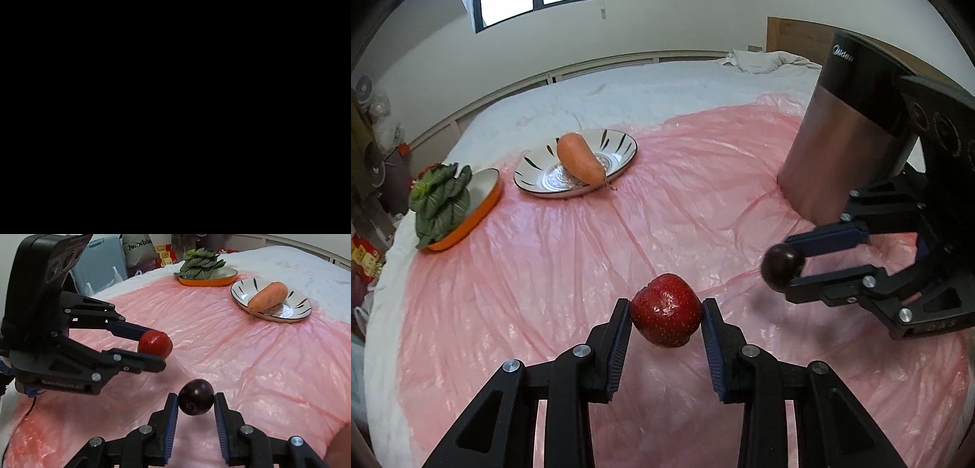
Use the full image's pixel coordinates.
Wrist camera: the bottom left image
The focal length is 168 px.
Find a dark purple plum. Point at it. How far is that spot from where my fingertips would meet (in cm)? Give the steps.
Where the fingertips would meet: at (197, 400), depth: about 12.9 cm
Dark purple plum: at (196, 397), depth: about 11.3 cm
Forward = object depth - fingertip depth = 11.3 - 12.9 = -1.6 cm
Right of the fingertips: about -0.1 cm
Down from the fingertips: about -0.7 cm
Straight-line distance = sqrt(forward^2 + right^2 + down^2) = sqrt((-1.6)^2 + (-0.1)^2 + (-0.7)^2) = 1.7 cm
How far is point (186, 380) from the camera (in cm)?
19.3
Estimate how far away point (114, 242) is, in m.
1.065
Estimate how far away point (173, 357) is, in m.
0.226
